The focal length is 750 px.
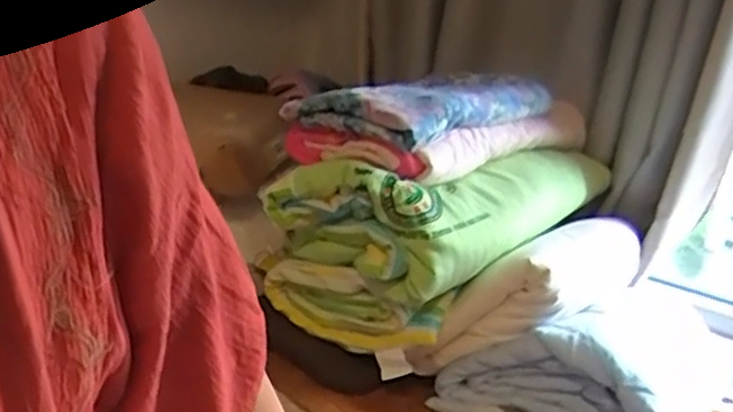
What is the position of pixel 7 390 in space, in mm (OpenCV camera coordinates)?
(-120, 61, 250)

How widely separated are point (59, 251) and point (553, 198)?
1027 mm

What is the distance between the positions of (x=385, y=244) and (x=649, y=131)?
22.89 inches

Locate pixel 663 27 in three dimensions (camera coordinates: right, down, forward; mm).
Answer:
(523, -313, 1315)

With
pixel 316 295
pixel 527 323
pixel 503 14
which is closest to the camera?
pixel 527 323

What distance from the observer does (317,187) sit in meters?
1.019

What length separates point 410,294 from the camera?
38.17 inches

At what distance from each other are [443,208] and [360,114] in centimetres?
18.4

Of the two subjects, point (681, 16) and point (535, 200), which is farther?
point (681, 16)

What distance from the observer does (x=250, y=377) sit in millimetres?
436

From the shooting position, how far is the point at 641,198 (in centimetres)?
128.6

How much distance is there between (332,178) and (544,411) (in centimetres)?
41.5

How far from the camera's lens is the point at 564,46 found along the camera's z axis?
58.10 inches

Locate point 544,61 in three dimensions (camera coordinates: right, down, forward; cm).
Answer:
(35.2, -28.6, 147.9)

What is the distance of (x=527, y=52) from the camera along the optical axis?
1464 millimetres

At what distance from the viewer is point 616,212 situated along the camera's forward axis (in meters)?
1.319

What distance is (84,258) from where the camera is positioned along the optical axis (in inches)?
10.89

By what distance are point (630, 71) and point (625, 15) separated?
116mm

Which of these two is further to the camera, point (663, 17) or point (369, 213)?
point (663, 17)

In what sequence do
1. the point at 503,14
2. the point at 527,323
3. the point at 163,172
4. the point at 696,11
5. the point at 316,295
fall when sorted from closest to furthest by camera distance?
the point at 163,172 < the point at 527,323 < the point at 316,295 < the point at 696,11 < the point at 503,14

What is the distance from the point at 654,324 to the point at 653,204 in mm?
223

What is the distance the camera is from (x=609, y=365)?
92.7 centimetres
